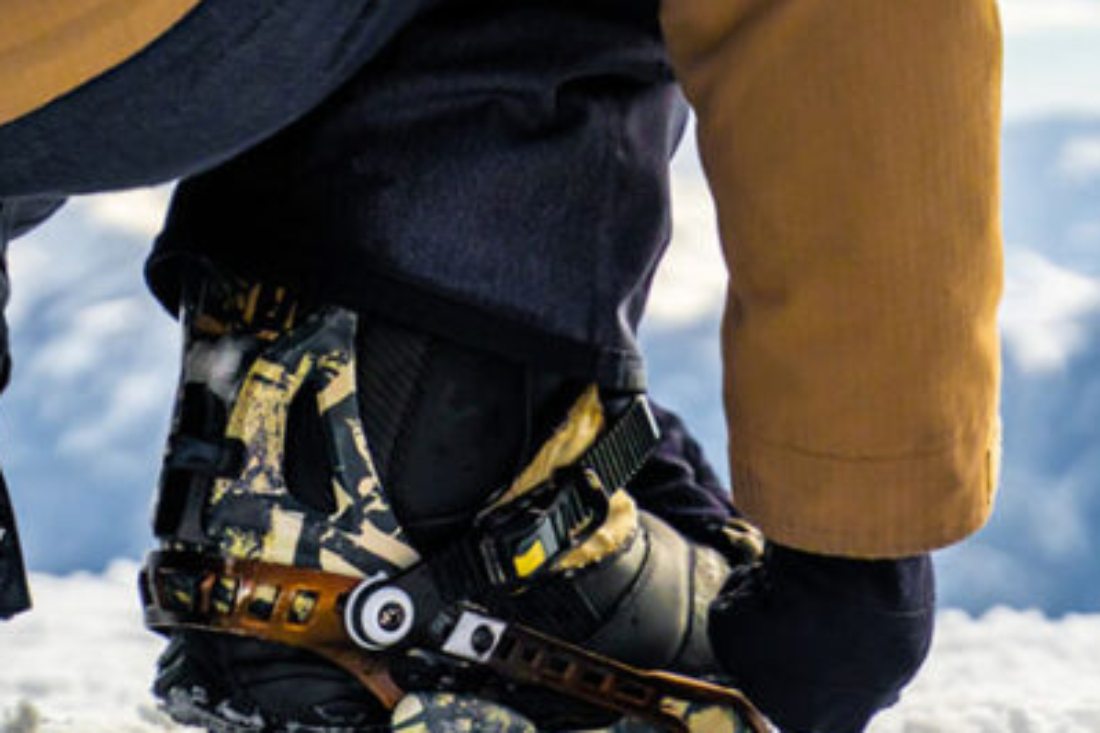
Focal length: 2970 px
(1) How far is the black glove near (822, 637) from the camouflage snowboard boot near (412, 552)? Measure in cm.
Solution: 20.7 centimetres
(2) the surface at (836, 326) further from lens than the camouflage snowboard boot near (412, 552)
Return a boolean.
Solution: false
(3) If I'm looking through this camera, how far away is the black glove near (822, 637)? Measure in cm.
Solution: 124.2 centimetres
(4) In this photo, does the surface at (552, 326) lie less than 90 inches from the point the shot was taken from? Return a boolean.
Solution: true
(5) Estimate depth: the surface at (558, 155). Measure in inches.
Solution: 51.5 inches
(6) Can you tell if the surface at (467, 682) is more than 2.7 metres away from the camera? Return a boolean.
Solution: false
